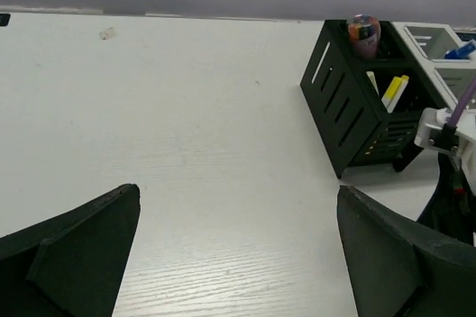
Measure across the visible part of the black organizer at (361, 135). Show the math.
True size ~ 16.4 cm
Opposite edges: (313, 115), (423, 71)
Size in pixels = sqrt((423 - 313)**2 + (115 - 71)**2) = 118 px
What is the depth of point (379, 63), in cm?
46.3
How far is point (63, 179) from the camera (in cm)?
43.1
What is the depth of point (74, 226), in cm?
9.7
